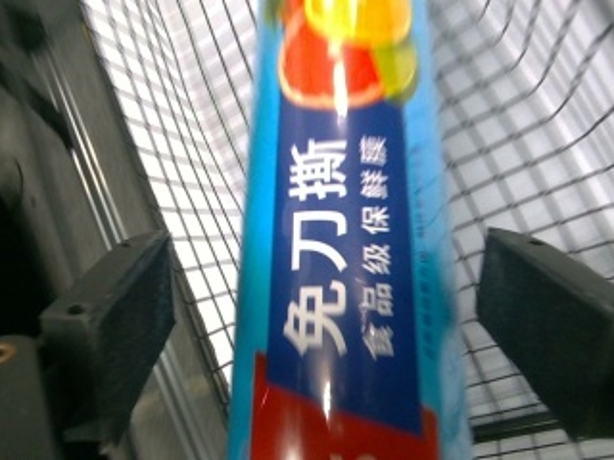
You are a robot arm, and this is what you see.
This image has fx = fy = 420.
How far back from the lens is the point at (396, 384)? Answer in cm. 8.2 cm
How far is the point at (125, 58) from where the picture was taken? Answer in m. 0.189 m
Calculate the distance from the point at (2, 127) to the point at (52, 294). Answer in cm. 69.2 cm
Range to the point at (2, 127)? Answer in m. 1.542 m
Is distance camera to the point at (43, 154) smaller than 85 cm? No
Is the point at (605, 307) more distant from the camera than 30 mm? Yes
